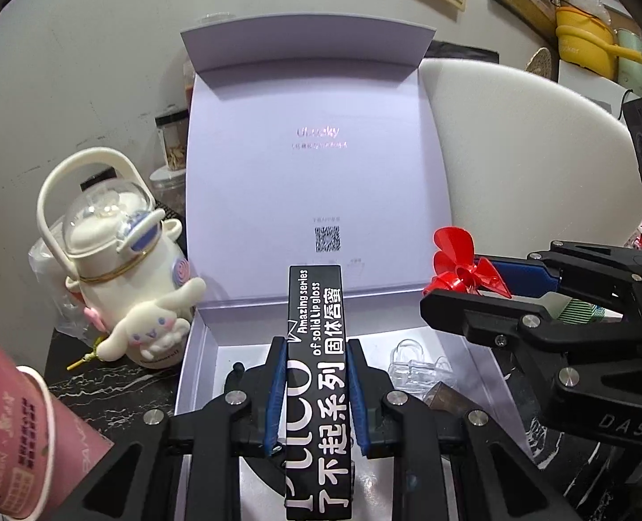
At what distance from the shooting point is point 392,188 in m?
0.214

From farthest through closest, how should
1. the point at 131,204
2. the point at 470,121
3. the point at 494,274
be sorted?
the point at 470,121 > the point at 131,204 > the point at 494,274

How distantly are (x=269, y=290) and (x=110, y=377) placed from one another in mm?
198

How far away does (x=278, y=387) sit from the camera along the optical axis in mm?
89

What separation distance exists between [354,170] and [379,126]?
51 mm

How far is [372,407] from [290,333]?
52mm

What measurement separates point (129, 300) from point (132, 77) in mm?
325

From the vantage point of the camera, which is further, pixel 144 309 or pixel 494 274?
pixel 144 309

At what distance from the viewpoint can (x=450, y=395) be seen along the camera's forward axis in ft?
0.534

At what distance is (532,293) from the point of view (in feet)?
0.351

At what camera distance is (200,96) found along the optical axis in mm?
200

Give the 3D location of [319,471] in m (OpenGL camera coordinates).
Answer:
(0.000, -0.077, -0.078)

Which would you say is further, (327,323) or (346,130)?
(346,130)

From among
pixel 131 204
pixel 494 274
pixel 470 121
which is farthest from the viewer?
pixel 470 121

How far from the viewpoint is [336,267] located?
5.34 inches

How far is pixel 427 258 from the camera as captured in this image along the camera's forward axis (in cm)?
21.8

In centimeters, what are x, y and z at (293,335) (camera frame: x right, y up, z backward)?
(-1.2, -3.2, -11.4)

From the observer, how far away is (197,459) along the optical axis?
4.8cm

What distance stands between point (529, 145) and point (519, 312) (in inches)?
6.52

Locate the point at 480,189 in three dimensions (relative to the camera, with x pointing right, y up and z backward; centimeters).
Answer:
(13.9, 6.4, -20.4)

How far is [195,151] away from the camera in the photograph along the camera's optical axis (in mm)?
199

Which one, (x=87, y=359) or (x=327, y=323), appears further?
(x=87, y=359)

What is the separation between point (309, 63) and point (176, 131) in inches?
7.71
